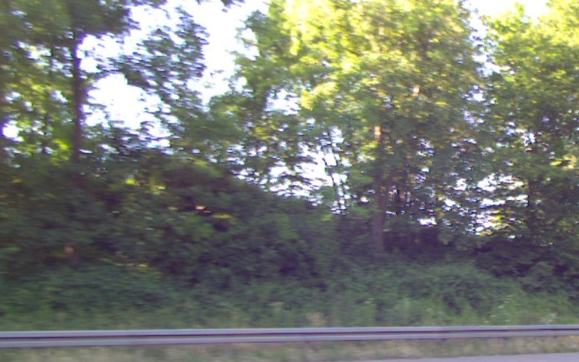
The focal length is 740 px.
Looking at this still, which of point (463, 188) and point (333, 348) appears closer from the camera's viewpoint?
point (333, 348)

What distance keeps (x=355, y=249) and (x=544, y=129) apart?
8626 mm

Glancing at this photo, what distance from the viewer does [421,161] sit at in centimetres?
2553

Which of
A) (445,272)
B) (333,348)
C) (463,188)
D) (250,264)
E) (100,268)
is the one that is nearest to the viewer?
(333,348)

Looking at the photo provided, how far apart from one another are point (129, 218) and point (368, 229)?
32.7ft

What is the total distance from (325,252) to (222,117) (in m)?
4.94

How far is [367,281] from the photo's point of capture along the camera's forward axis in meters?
22.5

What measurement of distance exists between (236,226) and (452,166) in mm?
7350

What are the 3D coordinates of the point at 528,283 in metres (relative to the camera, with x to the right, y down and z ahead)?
(8.53, 3.45, 25.40)

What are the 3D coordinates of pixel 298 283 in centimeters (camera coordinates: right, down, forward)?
(26, 286, 2148)

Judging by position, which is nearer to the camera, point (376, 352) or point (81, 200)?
point (376, 352)

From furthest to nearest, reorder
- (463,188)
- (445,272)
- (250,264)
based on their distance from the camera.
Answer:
1. (463,188)
2. (445,272)
3. (250,264)

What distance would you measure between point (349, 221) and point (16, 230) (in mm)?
11059

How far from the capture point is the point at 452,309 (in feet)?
75.4

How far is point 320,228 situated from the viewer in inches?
879

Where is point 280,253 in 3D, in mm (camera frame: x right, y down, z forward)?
(-233, 2079, 22110)

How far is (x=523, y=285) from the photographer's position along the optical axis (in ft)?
83.9

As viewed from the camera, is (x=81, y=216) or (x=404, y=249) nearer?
(x=81, y=216)

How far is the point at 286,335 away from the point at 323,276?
4294 mm

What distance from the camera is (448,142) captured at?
23751 millimetres

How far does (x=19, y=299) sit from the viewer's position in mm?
18956

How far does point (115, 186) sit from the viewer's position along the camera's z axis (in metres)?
24.4

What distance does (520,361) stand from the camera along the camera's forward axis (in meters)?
16.1
